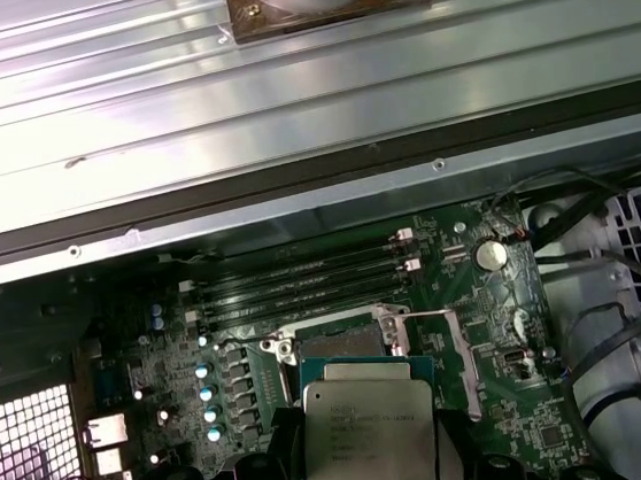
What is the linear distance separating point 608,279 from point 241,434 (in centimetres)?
27.4

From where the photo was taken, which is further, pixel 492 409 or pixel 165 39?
pixel 165 39

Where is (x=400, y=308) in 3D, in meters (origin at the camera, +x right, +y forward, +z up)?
(0.054, 0.303, -0.046)

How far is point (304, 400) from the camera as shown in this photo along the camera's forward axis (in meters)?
0.147

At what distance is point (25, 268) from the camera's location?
0.171m

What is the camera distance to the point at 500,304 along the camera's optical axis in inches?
11.87

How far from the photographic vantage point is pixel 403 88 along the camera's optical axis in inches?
13.03

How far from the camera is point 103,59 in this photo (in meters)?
0.352

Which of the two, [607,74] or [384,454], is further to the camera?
[607,74]

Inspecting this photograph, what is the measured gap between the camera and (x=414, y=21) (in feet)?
1.101

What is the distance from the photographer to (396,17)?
0.337m

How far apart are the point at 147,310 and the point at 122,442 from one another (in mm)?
83

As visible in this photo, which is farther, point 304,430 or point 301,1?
point 301,1

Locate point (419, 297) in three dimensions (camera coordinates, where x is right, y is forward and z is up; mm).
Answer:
(67, 305, -39)

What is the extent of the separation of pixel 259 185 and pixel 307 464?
0.095 metres

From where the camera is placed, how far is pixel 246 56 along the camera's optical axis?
1.126 ft

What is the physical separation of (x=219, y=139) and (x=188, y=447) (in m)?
0.215

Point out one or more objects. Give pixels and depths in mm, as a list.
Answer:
- cpu (367, 430): 142 mm
